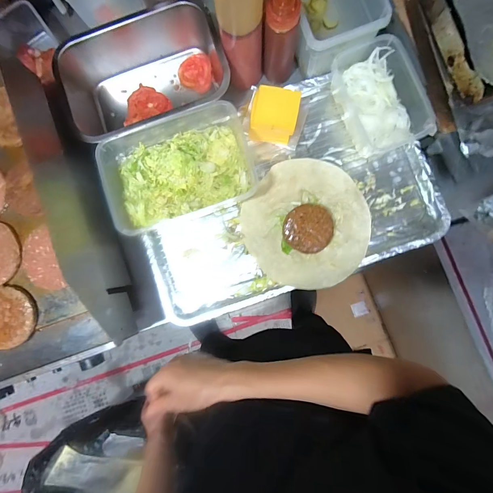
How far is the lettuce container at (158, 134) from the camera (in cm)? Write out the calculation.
Endpoints: (104, 195), (248, 145)
Physical size ≈ 29.8 cm
Apparent size = √((248 − 104)² + (195 − 145)²) = 152 px
Focal length ≈ 280 px
Distance = focal length × physical size ÷ apparent size = 280 × 29.8 ÷ 152 = 54.9 cm
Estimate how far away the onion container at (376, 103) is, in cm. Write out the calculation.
Endpoints: (358, 44), (399, 146)
Physical size ≈ 21.2 cm
Apparent size = √((399 − 358)² + (146 − 44)²) = 110 px
Distance = focal length × physical size ÷ apparent size = 280 × 21.2 ÷ 110 = 54.0 cm
